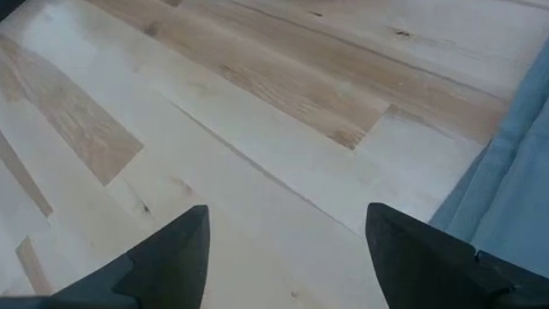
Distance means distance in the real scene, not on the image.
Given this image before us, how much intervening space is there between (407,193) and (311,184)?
0.06 meters

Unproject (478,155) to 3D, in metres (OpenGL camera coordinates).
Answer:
(0.119, -0.001, -0.224)

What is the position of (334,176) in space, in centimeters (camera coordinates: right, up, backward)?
(3.8, -1.4, -24.5)

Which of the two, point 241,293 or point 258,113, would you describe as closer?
point 241,293

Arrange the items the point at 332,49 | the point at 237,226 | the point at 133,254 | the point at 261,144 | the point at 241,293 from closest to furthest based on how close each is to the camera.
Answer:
the point at 133,254 → the point at 241,293 → the point at 237,226 → the point at 261,144 → the point at 332,49

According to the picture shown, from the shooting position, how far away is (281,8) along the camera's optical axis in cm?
34.3

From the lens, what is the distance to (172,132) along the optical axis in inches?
12.07

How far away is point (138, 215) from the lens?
275mm

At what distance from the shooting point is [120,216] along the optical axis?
279 mm

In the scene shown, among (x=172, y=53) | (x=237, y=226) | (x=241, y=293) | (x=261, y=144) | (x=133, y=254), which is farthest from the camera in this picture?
(x=172, y=53)

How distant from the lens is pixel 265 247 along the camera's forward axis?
234 millimetres

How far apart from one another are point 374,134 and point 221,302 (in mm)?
144

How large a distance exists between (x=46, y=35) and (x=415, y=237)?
0.52m

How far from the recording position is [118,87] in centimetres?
35.7

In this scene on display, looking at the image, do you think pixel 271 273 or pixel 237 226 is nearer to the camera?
pixel 271 273

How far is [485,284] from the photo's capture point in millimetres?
63

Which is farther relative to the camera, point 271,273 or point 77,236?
point 77,236

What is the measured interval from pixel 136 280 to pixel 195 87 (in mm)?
279

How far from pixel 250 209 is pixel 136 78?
0.19 meters

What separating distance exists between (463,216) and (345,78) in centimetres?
12.8

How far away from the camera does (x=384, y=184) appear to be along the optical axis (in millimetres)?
233

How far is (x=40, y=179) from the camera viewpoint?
326mm

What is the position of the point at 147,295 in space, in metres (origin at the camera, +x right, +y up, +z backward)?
(-0.021, -0.023, -0.059)
